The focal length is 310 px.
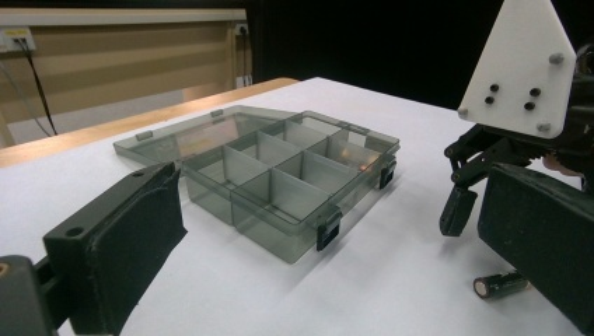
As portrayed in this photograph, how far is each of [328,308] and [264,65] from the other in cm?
131.5

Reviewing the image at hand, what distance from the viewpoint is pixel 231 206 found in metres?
0.247

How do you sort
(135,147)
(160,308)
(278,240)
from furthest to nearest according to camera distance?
(135,147) → (278,240) → (160,308)

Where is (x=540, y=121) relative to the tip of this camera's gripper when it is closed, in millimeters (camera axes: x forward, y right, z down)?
(37, 110, -25)

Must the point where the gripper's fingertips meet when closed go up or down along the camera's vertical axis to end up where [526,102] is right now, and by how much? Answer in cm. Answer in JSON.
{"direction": "up", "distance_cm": 3.5}

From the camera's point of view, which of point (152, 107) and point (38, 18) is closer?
point (38, 18)

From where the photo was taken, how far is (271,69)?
134.8 cm

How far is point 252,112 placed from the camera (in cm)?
50.3

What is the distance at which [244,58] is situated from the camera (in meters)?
1.839

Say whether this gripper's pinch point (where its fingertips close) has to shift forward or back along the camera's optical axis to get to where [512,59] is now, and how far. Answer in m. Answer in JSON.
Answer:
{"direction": "forward", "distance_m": 0.048}

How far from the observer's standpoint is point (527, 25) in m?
0.154

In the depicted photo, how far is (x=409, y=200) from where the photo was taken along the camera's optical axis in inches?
12.28

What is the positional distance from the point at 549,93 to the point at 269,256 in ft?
0.655

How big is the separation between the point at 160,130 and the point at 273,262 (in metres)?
0.267

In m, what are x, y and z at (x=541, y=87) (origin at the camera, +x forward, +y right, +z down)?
(0.149, 0.120, -0.040)

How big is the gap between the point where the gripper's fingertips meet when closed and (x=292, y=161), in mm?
183

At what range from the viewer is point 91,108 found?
1.392 metres

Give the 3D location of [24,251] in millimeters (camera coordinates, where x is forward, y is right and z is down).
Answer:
(234, -211, 64)

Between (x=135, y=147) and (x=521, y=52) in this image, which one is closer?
(x=521, y=52)

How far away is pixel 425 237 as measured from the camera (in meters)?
0.265

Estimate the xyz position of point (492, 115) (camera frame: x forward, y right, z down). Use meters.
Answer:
(0.168, 0.108, -0.029)

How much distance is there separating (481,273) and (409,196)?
0.103m

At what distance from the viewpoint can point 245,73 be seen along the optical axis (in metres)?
1.886

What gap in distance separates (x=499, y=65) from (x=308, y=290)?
18.0cm

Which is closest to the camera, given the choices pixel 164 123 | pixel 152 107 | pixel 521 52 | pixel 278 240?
pixel 521 52

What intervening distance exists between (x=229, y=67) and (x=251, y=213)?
175.2 cm
